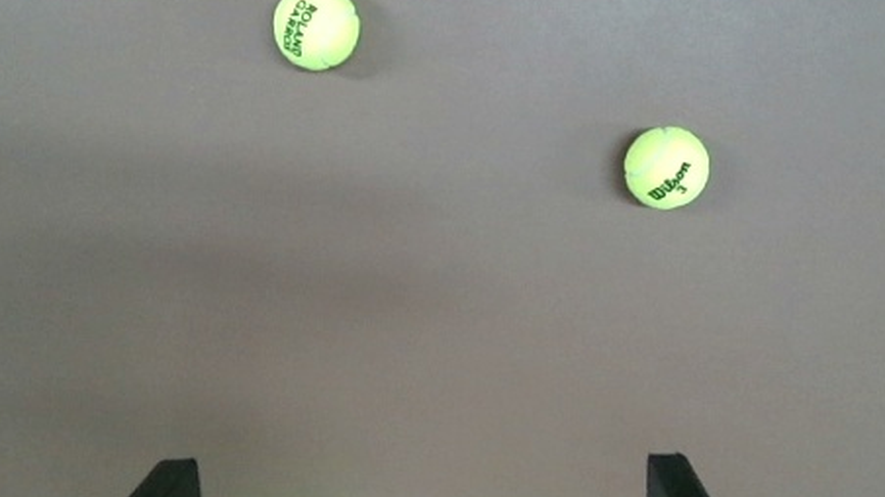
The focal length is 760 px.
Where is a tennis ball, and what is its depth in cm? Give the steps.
Location: (316, 14)
Endpoints: (275, 26), (359, 26)
Size in the image = 359 − 275 = 84 px
Real size ≈ 6.5 cm
Depth = focal length × real size / size in the image = 760 × 6.5 / 84 = 58.8 cm
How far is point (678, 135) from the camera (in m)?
0.614
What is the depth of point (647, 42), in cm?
64.9
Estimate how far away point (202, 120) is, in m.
0.662
